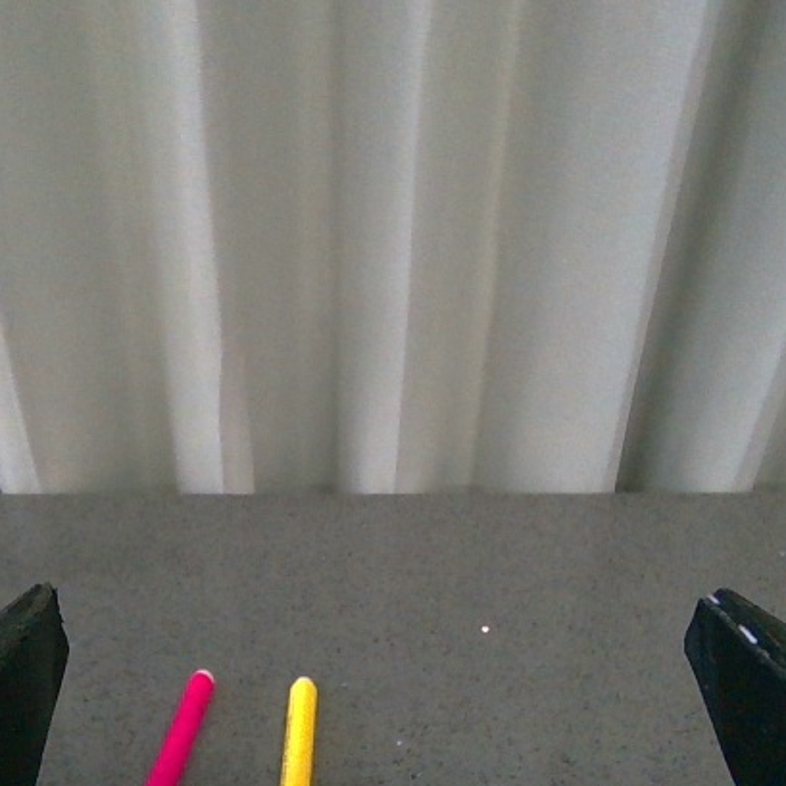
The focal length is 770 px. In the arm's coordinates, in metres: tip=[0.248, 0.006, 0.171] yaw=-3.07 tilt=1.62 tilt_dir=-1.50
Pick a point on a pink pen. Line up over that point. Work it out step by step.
Pink pen: at (166, 781)
Spot straight below the gripper: below the picture
Error right in the picture: about -0.086 m
Error up in the picture: about 0.190 m
Picture right, in the arm's axes = (cos(yaw), sin(yaw)) = (cos(-3.07), sin(-3.07)) = (-0.997, -0.072)
Picture up, in the arm's axes = (-sin(yaw), cos(yaw)) = (0.072, -0.997)
Move = error right * picture right + error up * picture up = -0.086 * (-0.997, -0.072) + 0.190 * (0.072, -0.997) = (0.099, -0.183) m
Goal = tip + move = (0.248, 0.006) + (0.099, -0.183) = (0.347, -0.177) m
Distance to move = sqrt(0.099^2 + (-0.183)^2) = 0.208 m
Lined up before the move (within 0.02 m)? 0.208 >= 0.02, so no
